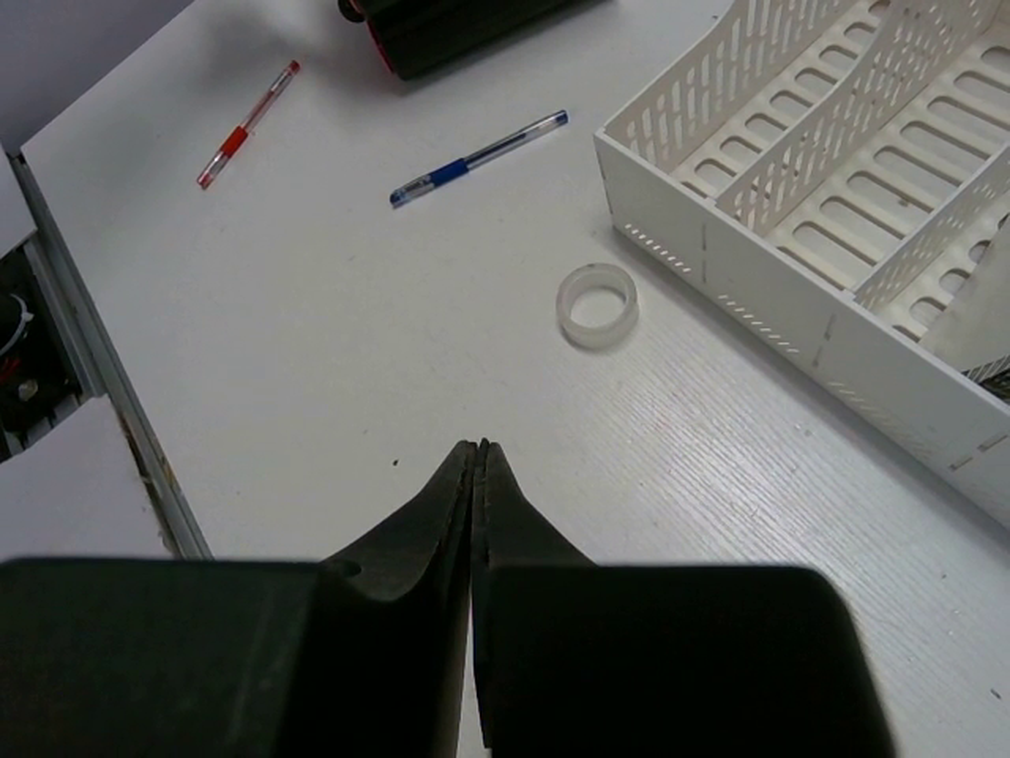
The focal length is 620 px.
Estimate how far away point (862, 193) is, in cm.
37.8
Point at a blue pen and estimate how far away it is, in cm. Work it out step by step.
Location: (422, 185)
Edges: (390, 201), (565, 114)
Size in pixels = √((565 - 390)² + (201 - 114)²) = 195 px
True size ≈ 15.0 cm
Distance = focal length · true size / size in pixels = 620 · 15.0 / 195 = 47.7 cm
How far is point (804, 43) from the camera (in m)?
0.41
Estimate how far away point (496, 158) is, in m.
0.47
